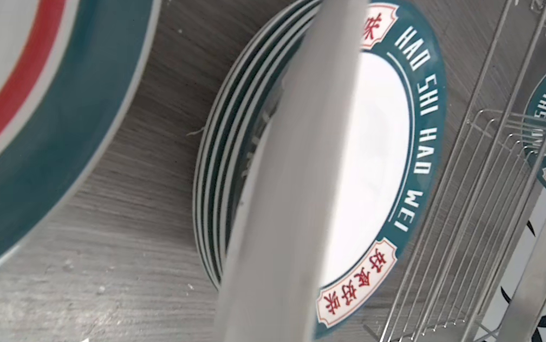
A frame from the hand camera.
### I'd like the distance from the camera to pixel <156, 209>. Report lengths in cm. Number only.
17

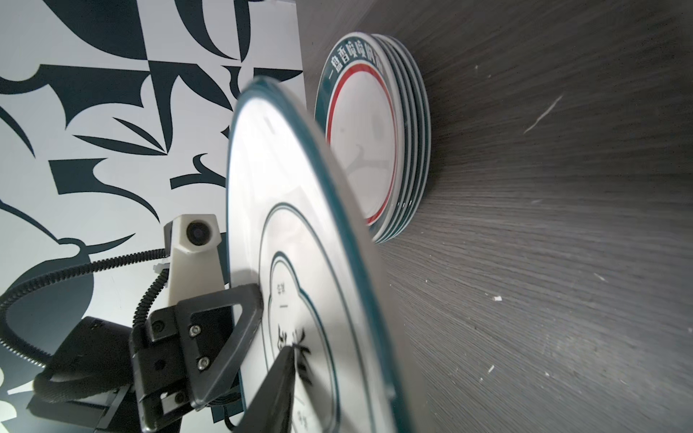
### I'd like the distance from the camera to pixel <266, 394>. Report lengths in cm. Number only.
7

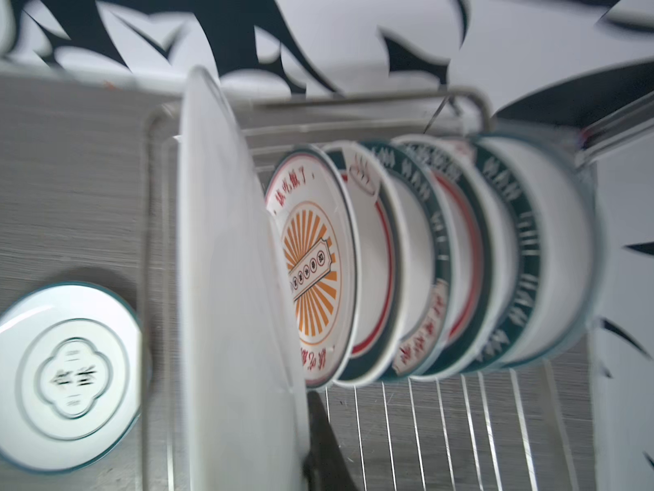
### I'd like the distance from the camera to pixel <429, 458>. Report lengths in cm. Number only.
32

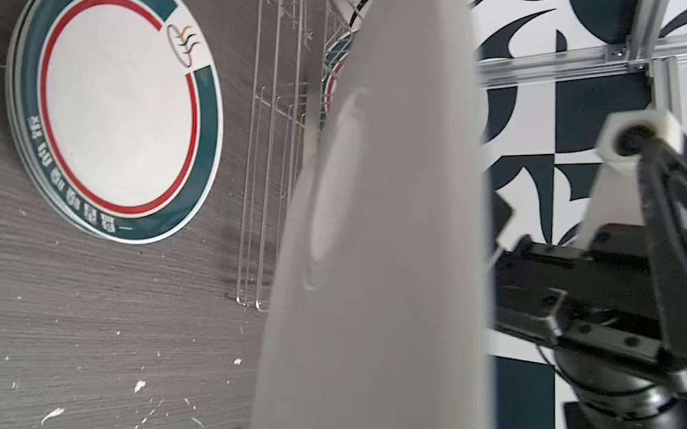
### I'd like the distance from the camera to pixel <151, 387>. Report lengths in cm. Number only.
37

